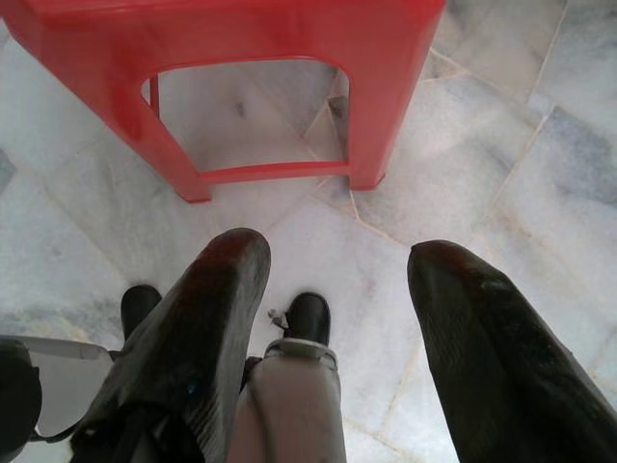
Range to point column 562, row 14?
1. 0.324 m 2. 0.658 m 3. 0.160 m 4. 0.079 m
2
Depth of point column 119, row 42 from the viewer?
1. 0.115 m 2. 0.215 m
2
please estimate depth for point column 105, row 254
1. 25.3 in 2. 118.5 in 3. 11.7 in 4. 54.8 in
1
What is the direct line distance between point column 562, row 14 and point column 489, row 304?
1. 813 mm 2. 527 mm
1
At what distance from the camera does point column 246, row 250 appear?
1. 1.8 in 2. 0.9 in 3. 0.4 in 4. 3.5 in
4
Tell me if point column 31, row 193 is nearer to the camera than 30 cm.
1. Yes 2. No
2
